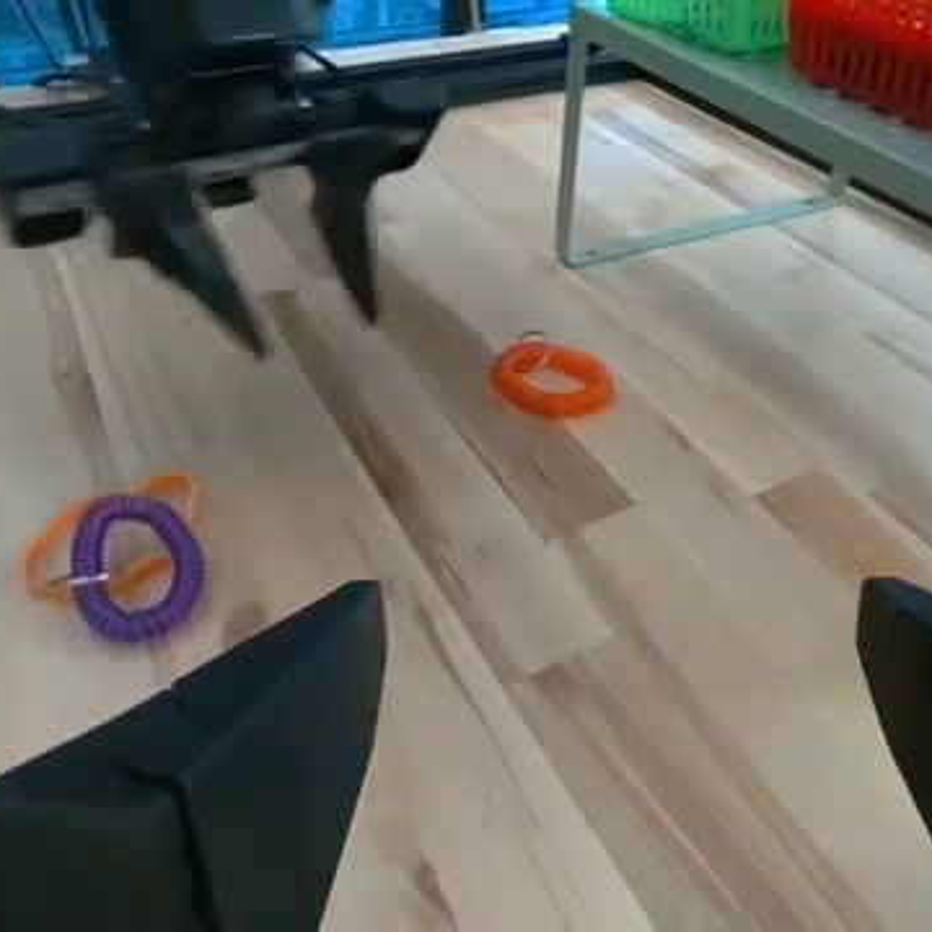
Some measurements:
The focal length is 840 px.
<question>What's the sideways correction so the jaws line up with the purple coil @ (x=125, y=625)? I need it in mm.</question>
<answer>left: 154</answer>
<question>Sideways, where's the orange coil @ (x=172, y=488) compared to the fingertips? I need it in mm.</question>
<answer>left: 166</answer>
<question>Which way and how far, horizontally and vertically, to line the fingers up with the red basket @ (x=920, y=55)? I need it in mm.</question>
<answer>right: 105, then up: 84</answer>
<question>Robot self-check: advance 100 mm in gripper direction; still short of the red basket @ (x=920, y=55)? Write 1 for yes and 0 for no.</question>
<answer>1</answer>
<question>Up or down, going by the wrist camera, to point the end effector at the purple coil @ (x=125, y=625)?</question>
<answer>down</answer>
